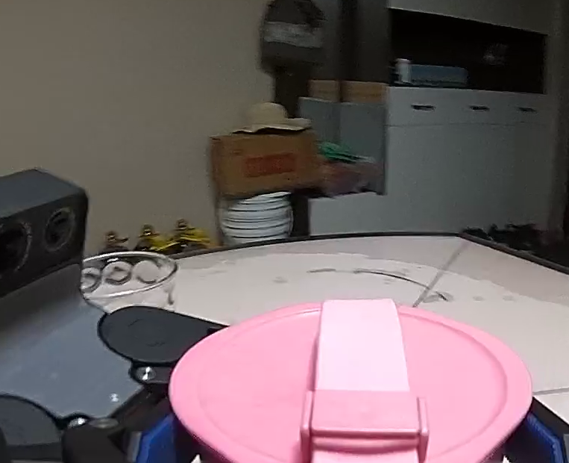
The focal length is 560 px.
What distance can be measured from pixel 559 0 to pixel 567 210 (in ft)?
4.013

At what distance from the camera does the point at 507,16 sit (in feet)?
8.305

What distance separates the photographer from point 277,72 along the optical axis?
2.436m

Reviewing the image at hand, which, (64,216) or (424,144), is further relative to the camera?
(424,144)

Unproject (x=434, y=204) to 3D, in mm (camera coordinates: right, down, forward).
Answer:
(698, -128, 2541)

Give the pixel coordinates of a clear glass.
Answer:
[128,277]

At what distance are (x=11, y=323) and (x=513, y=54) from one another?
3.098m

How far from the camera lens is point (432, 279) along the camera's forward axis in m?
0.567

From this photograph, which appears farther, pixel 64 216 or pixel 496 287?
pixel 496 287

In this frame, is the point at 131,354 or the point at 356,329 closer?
the point at 356,329

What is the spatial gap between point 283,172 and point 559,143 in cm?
170.6

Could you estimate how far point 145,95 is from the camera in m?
2.190

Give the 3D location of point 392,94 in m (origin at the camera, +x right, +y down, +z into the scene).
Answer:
(0.455, -0.594, 2.319)

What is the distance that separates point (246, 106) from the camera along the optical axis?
2.407 metres

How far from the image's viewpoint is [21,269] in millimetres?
188

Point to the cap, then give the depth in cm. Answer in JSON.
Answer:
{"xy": [348, 396], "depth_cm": 9.8}

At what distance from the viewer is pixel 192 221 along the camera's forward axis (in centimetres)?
240.9

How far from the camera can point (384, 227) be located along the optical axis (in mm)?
2441

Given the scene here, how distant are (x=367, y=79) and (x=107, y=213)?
125.9 cm
